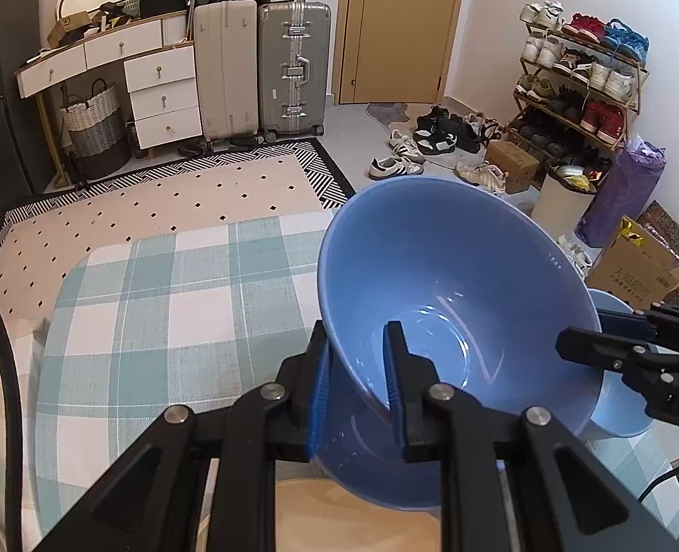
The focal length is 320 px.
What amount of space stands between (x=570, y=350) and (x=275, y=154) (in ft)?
6.157

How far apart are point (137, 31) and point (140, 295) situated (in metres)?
1.649

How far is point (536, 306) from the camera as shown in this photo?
0.200m

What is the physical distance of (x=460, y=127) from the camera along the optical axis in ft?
6.160

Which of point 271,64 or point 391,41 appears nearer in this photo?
point 271,64

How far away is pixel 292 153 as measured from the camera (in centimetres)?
179.1

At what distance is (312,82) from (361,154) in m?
0.540

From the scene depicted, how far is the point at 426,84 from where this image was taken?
251.5cm

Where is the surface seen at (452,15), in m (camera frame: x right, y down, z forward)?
(0.988, -2.298, 1.985)

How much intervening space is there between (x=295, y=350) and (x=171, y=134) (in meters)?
1.796

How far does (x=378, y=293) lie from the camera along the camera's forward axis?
209 mm

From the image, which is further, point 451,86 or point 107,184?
point 451,86

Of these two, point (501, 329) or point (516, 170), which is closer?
point (501, 329)

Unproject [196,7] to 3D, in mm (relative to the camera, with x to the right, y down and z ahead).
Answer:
(-810, -1397, 1103)

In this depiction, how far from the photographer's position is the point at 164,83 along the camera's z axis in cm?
132.9

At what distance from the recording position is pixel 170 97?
1405 millimetres

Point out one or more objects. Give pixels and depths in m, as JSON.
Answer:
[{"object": "bowl", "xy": [451, 306], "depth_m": 0.232}, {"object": "table", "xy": [161, 296], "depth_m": 0.415}]

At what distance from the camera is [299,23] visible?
1.324 m
